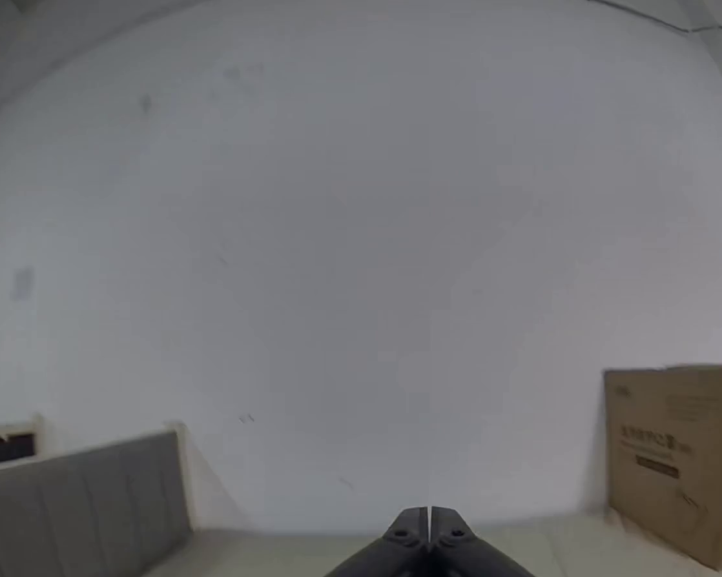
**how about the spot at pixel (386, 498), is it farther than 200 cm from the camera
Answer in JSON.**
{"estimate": false}

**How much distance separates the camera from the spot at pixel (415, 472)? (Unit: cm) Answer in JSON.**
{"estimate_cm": 106.2}

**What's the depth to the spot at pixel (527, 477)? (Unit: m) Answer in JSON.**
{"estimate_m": 1.011}

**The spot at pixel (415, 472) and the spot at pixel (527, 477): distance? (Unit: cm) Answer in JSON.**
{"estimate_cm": 38.4}

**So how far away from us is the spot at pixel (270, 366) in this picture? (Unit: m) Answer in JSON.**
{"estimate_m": 1.195}

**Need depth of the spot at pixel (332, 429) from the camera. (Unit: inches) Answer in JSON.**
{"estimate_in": 44.3}

